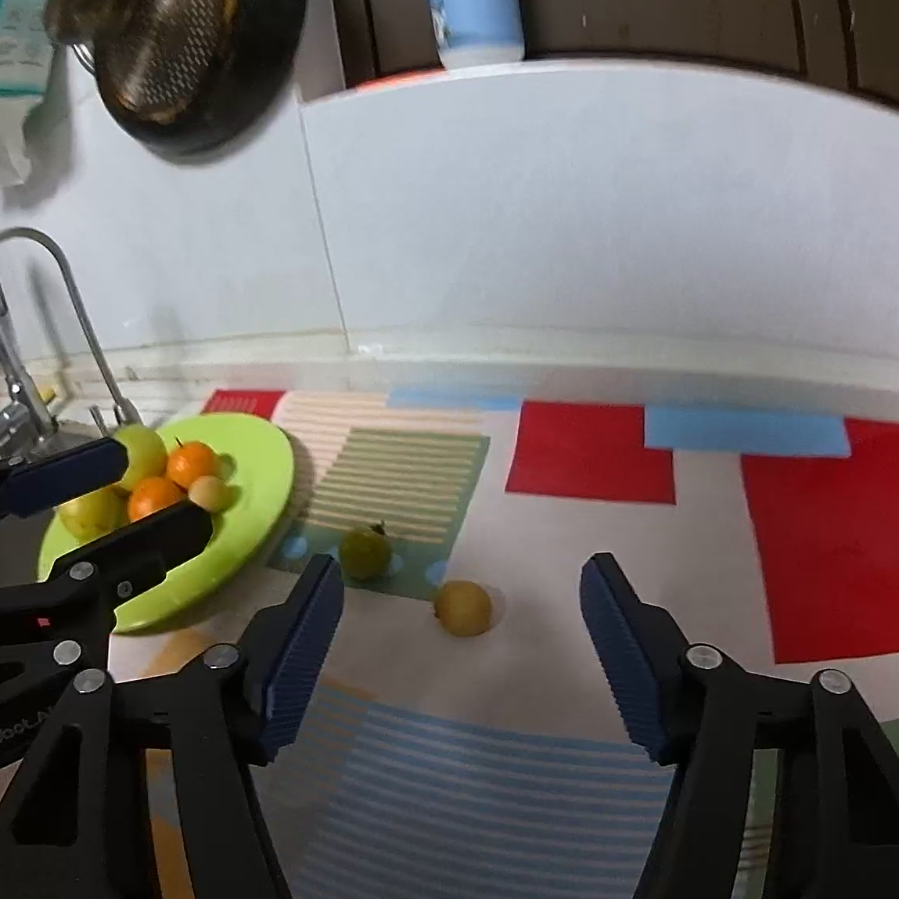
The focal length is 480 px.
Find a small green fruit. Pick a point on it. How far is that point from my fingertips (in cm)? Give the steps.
Where the fingertips would meet: pixel (465, 563), depth ≈ 12.9 cm
Small green fruit: pixel (365, 552), depth ≈ 23.5 cm
Ahead = object depth - fingertip depth = 23.5 - 12.9 = 10.6 cm
Right of the fingertips ≈ -4.9 cm
Down from the fingertips ≈ 2.5 cm
Total distance = √(ahead² + right² + down²) = √(10.6² + (-4.9)² + 2.5²) = 11.9 cm
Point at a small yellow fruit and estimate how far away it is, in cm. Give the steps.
Pixel: (463, 607)
Edges: (433, 609), (494, 609)
Apparent size = 494 - 433 = 61 px
Physical size ≈ 2.7 cm
Distance from the camera = focal length × physical size / apparent size = 480 × 2.7 / 61 = 21.2 cm
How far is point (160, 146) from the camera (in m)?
0.290
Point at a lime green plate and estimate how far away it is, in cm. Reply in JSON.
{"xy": [256, 488], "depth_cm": 29.9}
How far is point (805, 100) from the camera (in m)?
0.184
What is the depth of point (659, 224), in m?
0.267
